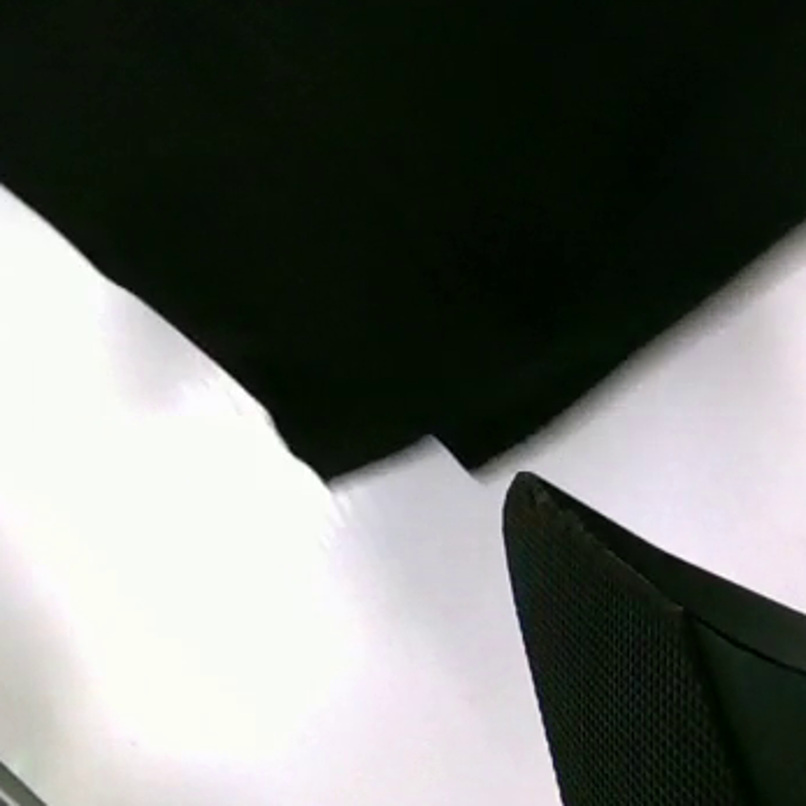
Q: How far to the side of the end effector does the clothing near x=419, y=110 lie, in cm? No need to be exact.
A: About 4 centimeters right.
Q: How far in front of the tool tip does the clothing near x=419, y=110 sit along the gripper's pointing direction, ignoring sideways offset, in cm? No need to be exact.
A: I'd say 10 centimeters.
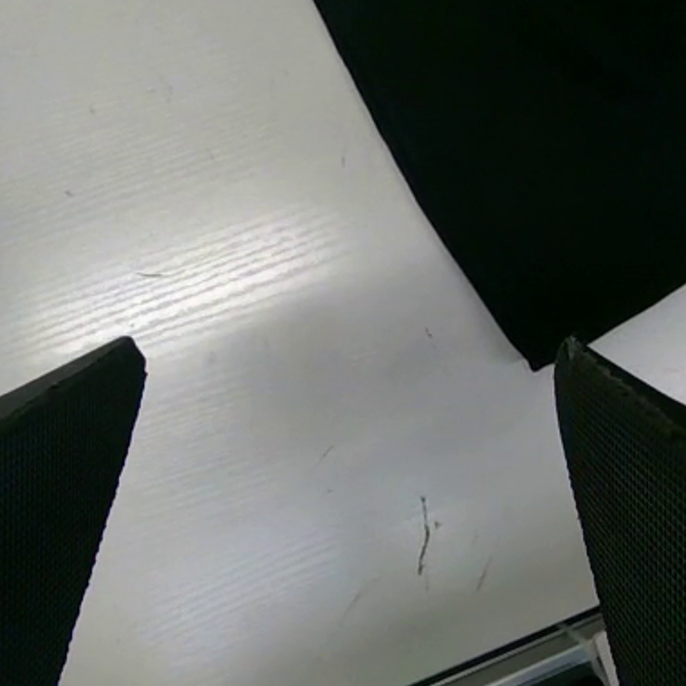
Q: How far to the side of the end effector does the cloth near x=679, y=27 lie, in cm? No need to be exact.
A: About 17 centimeters right.
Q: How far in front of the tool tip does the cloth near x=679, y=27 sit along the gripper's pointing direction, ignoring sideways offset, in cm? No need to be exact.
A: I'd say 27 centimeters.
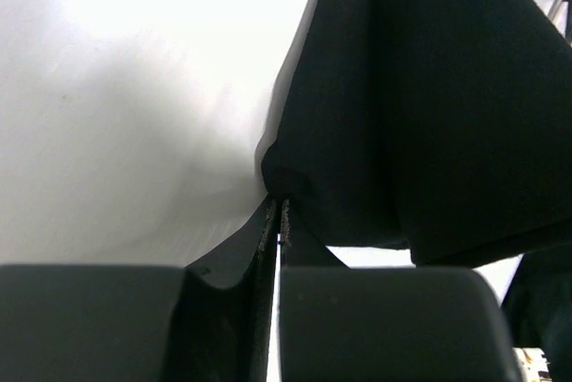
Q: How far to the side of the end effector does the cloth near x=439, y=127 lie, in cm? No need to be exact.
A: About 6 centimeters right.
